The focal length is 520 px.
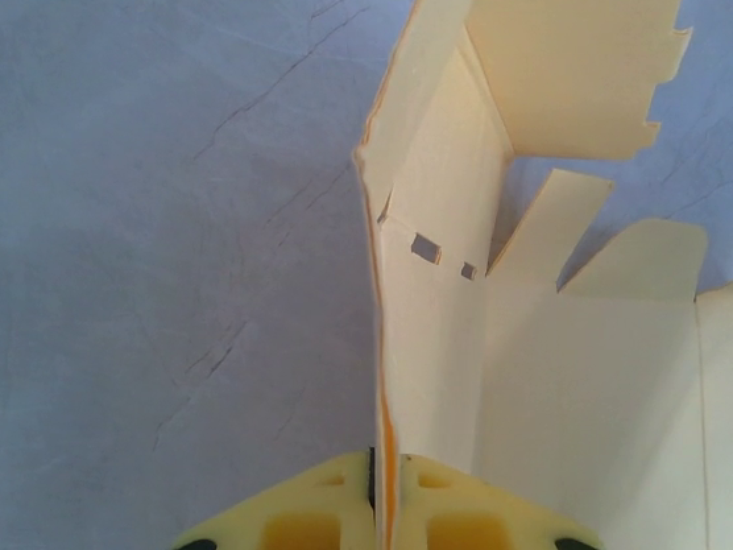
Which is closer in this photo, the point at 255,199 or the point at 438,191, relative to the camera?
the point at 438,191

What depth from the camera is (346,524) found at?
0.219 feet

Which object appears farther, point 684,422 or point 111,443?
point 684,422

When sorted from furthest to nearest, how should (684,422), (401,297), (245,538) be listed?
(684,422) > (401,297) > (245,538)

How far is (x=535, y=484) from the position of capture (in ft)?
0.56

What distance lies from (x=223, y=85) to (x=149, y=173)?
0.03 metres

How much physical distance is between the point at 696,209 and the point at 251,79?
0.751 ft

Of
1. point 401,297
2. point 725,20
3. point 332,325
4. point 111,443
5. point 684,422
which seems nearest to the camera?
point 401,297

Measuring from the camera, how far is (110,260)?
127mm

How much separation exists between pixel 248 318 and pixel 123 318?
31 millimetres

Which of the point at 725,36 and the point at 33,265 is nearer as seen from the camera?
the point at 33,265

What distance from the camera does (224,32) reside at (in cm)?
14.1

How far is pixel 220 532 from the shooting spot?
0.06 meters

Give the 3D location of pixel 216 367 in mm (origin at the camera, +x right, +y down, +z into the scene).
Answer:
(-40, 25, 140)

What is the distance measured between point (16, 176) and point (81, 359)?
0.04 meters

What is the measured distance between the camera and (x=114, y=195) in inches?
5.02

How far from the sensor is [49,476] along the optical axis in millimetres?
121

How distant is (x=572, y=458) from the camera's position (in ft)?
0.56

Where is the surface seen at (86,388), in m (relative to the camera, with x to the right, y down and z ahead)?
(-0.067, 0.027, 0.124)

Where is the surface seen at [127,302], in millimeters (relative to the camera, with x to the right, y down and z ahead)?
(-59, 7, 129)

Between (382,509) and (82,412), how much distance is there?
0.298ft

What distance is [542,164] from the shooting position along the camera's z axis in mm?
200

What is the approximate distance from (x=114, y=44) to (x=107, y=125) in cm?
2.0
